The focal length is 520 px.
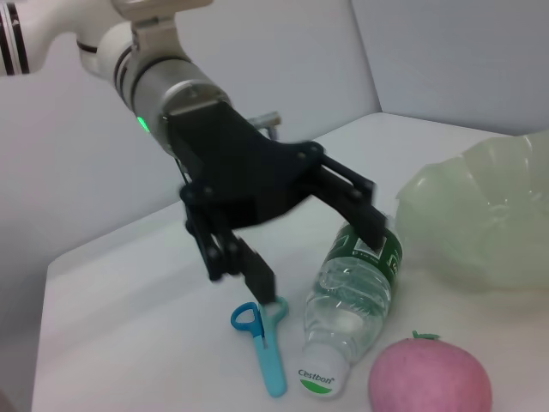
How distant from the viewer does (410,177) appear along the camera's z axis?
624mm

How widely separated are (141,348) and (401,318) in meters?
0.242

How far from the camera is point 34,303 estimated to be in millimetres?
799

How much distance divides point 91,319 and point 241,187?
361 mm

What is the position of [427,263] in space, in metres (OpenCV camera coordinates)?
(0.129, 0.049, 0.455)

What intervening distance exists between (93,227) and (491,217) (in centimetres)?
58.1

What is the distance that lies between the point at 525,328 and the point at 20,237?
2.241 ft

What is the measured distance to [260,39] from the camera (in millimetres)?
807

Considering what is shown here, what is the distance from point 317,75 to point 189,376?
0.574 metres

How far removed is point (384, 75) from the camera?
0.845m

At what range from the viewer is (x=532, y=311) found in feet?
1.199

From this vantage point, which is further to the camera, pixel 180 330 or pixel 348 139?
pixel 348 139

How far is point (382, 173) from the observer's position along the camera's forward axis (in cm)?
66.1

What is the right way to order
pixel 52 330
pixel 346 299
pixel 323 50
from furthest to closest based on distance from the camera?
pixel 323 50 → pixel 52 330 → pixel 346 299

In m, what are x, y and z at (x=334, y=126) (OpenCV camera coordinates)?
(0.094, -0.140, 0.900)

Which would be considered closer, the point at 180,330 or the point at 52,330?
the point at 180,330

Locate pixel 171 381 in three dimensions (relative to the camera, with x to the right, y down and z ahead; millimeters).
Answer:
(-89, 143, 429)

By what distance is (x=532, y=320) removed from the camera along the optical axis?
0.357m

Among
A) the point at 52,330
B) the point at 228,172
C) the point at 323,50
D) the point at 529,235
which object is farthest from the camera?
the point at 323,50

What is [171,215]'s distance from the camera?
2.584 ft

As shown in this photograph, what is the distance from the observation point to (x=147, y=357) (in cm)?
47.1

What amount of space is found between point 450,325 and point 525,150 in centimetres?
20.7
